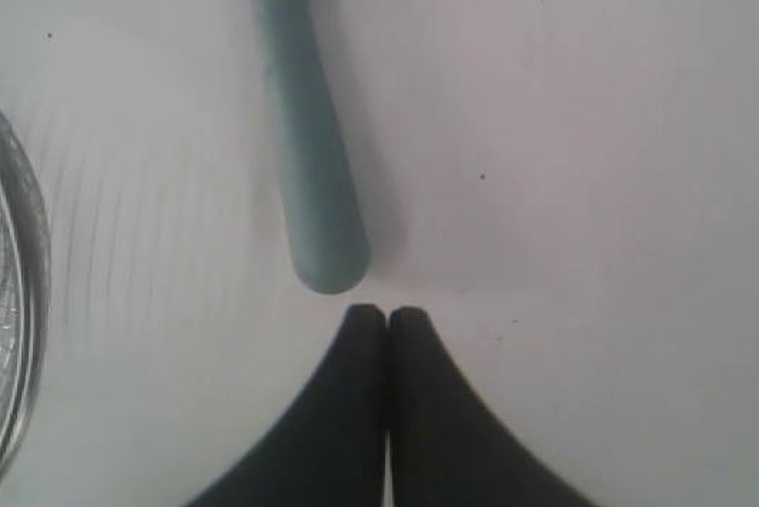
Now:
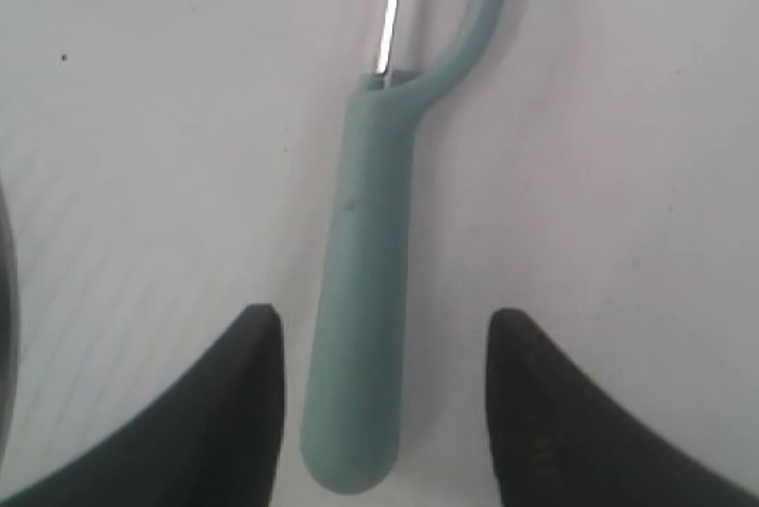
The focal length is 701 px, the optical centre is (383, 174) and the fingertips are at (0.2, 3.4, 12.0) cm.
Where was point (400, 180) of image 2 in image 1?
[305, 41]
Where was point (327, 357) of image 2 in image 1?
[290, 193]
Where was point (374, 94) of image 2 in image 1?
out of view
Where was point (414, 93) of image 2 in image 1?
out of view
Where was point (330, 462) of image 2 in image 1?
[316, 270]
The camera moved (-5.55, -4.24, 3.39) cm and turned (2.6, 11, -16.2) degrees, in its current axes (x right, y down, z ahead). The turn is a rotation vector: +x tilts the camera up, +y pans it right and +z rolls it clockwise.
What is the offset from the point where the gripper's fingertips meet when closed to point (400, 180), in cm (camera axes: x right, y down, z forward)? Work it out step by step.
Match in image 1: (305, 41)
Lens distortion: small
Corrected for the turn = (305, 41) rotated by (-2.6, -11, 16.2) degrees = (205, 33)
Parallax in x = 205 − 400 = -195 px
Pixels from centre = 205 − 383 = -178 px
Depth = (focal length × move right − pixels from centre × move ahead) ÷ parallax = (701 × (-5.55) − (-178) × 3.39) ÷ (-195) = (-3890.55 − (-603.42)) ÷ (-195) = -3287.13 ÷ (-195) = 16.9 cm
Right of the camera = (x − centre x) × depth ÷ focal length = (400 − 383) × 16.9 ÷ 701 = 0.4 cm
Down from the camera = (y − centre y) × depth ÷ focal length = (180 − 174) × 16.9 ÷ 701 = 0.1 cm
Offset = (right, down, depth) − fingertips = (0.4, 0.1, 16.9) − (0.2, 3.4, 12.0) = (0.2, -3.3, 4.9) cm
Between the fingers? no
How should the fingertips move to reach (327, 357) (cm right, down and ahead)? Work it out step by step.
Match in image 1: (290, 193)
Lens distortion: small
Corrected for the turn = (290, 193) rotated by (-2.6, -11, 16.2) degrees = (143, 179)
Parallax in x = 143 − 327 = -184 px
Pixels from centre = 143 − 383 = -240 px
Depth = (focal length × move right − pixels from centre × move ahead) ÷ parallax = (701 × (-5.55) − (-240) × 3.39) ÷ (-184) = (-3890.55 − (-813.6)) ÷ (-184) = -3076.95 ÷ (-184) = 16.7 cm
Right of the camera = (x − centre x) × depth ÷ focal length = (327 − 383) × 16.7 ÷ 701 = -1.3 cm
Down from the camera = (y − centre y) × depth ÷ focal length = (357 − 174) × 16.7 ÷ 701 = 4.4 cm
Offset = (right, down, depth) − fingertips = (-1.3, 4.4, 16.7) − (0.2, 3.4, 12.0) = (-1.5, 1.0, 4.7) cm
Between the fingers? no
